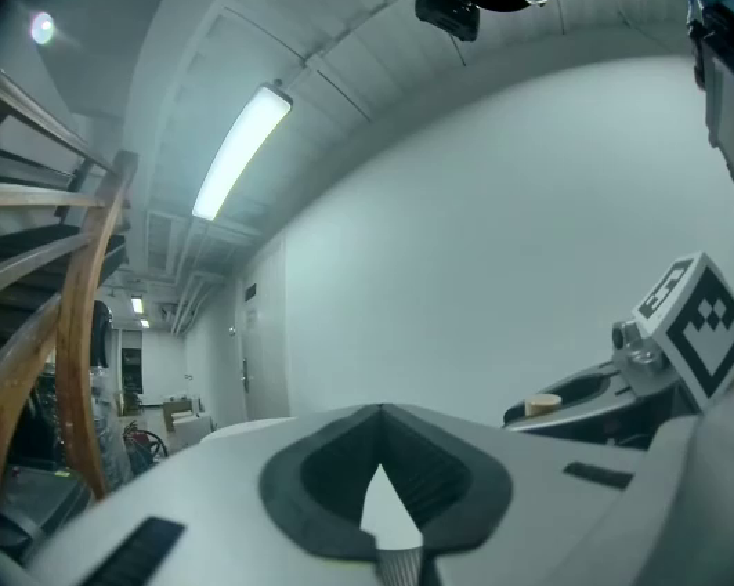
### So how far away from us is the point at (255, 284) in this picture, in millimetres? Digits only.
1520

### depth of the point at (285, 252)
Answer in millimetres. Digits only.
1289

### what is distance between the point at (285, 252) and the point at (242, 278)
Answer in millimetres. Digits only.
727

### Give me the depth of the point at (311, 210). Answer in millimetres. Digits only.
1173

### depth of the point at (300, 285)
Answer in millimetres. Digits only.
1137

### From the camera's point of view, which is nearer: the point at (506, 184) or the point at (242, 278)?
point at (506, 184)

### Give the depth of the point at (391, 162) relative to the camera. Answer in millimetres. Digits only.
861

